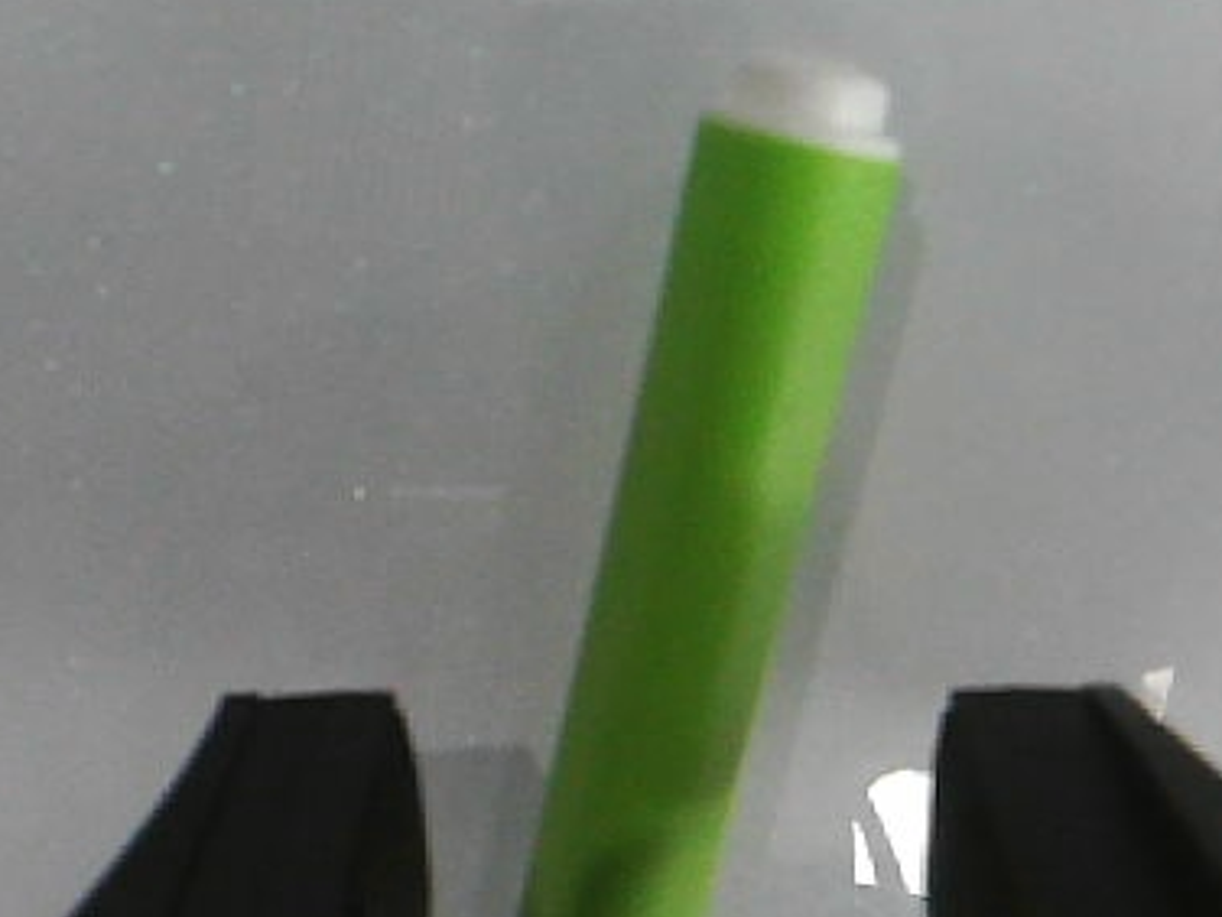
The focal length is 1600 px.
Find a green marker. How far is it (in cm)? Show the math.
Location: (794, 164)
Edge pixels: (590, 618), (767, 658)
Size in pixels = √((767 − 590)² + (658 − 618)²) = 181 px
True size ≈ 1.4 cm
Depth = focal length × true size / size in pixels = 1600 × 1.4 / 181 = 12.4 cm
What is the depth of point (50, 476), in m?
0.14
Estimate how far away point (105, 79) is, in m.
0.13
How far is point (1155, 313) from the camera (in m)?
0.13
